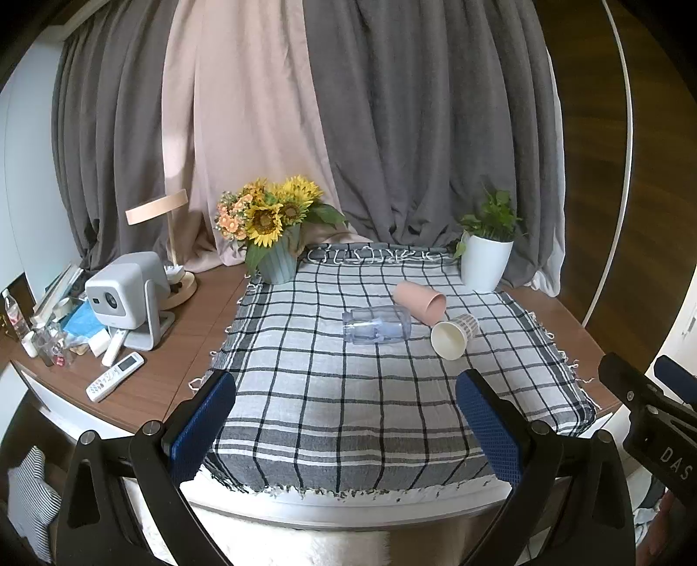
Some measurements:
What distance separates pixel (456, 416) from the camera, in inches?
13.9

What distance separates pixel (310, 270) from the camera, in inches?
30.2

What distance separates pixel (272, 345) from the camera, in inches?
19.6

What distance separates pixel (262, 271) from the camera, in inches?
27.2

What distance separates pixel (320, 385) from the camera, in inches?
16.5

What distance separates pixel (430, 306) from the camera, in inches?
21.8

